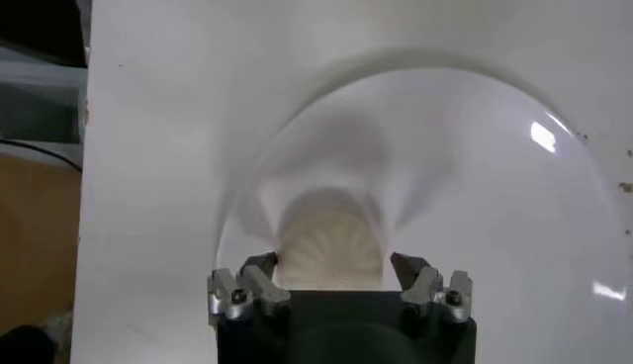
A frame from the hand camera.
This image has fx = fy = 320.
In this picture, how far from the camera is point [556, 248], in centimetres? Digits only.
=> 26.7
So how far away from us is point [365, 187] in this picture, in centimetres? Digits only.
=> 25.0
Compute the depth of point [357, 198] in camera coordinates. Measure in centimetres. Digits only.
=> 25.0
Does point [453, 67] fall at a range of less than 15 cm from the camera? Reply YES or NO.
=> NO
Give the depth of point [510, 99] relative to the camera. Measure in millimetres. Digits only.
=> 244
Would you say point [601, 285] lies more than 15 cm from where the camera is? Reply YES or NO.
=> YES
